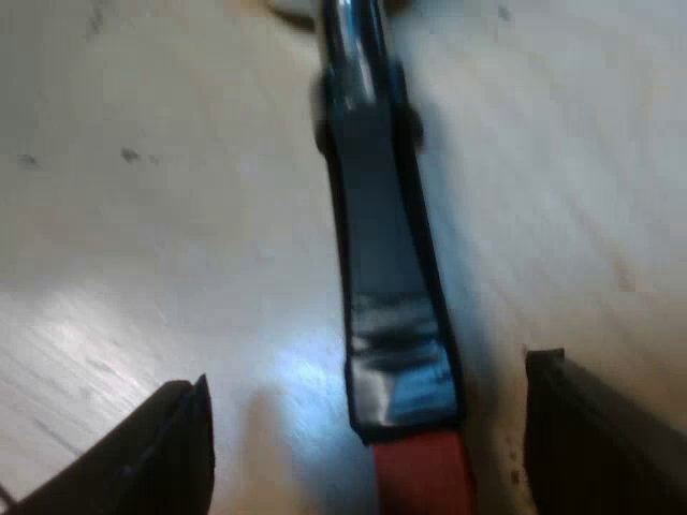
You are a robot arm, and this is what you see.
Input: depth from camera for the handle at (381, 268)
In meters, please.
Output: I'd say 0.143 meters.
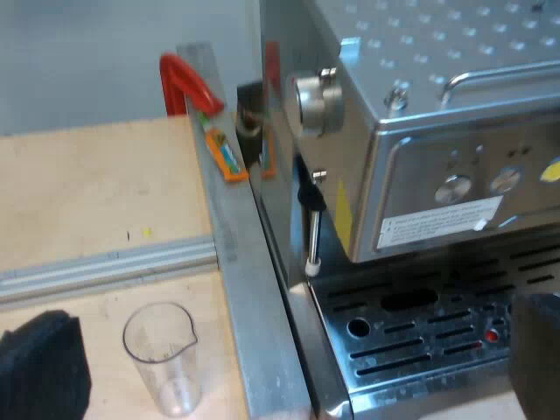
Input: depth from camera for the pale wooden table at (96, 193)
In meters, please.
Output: I'd say 0.640 meters.
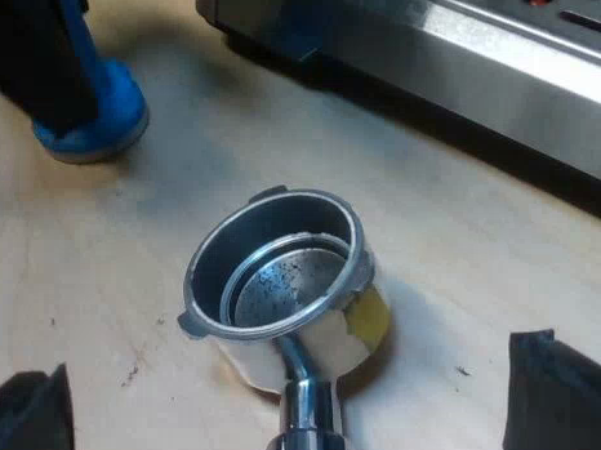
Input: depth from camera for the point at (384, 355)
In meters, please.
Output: I'd say 0.262 meters.
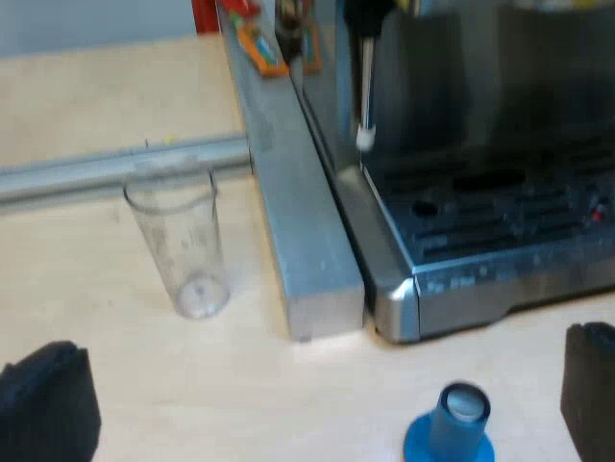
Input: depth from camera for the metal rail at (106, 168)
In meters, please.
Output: I'd say 0.490 meters.
